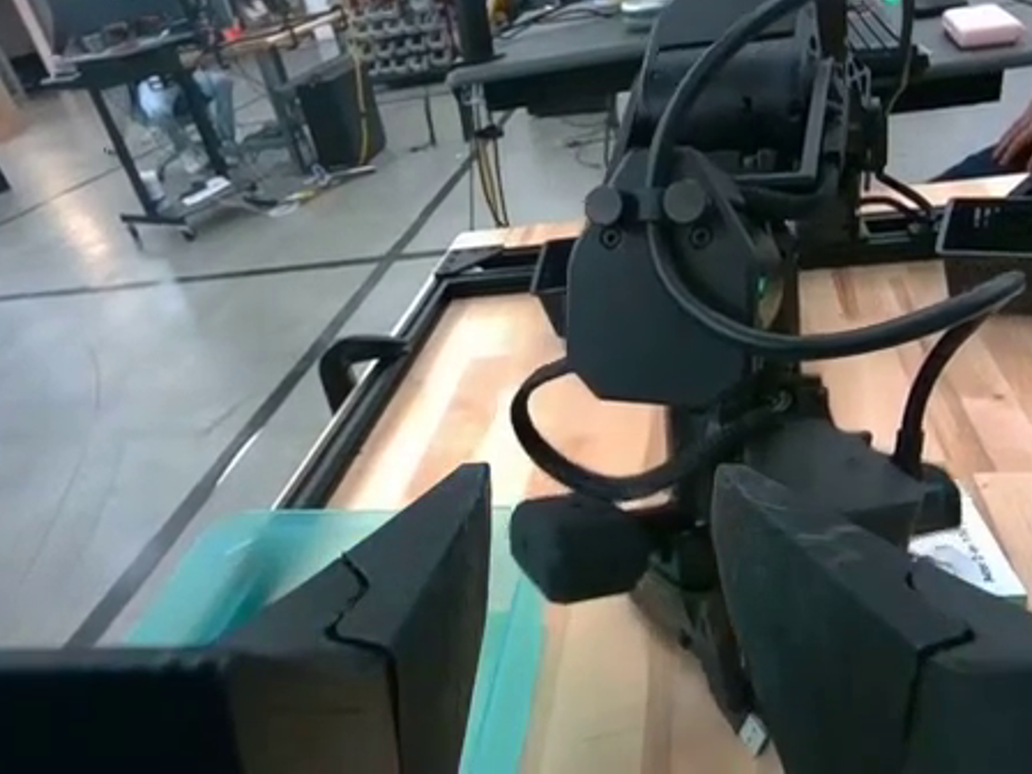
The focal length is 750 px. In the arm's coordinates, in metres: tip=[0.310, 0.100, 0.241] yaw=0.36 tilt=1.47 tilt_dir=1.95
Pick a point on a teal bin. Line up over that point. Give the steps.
Teal bin: at (261, 551)
Spot straight below the gripper: below the image
Gap right in the image ≈ -0.198 m
Gap up in the image ≈ 0.228 m
Image right, in the arm's axes = (cos(yaw), sin(yaw)) = (cos(0.36), sin(0.36)) = (0.936, 0.352)
Image up, in the arm's axes = (-sin(yaw), cos(yaw)) = (-0.352, 0.936)
Move = gap right · image right + gap up · image up = -0.198 · (0.936, 0.352) + 0.228 · (-0.352, 0.936) = (-0.266, 0.144) m
Goal = tip + move = (0.310, 0.100) + (-0.266, 0.144) = (0.044, 0.244) m
Length of the move = √((-0.266)² + 0.144²) = 0.302 m
Already lined up (within 0.02 m)? 0.302 ≥ 0.02, so no
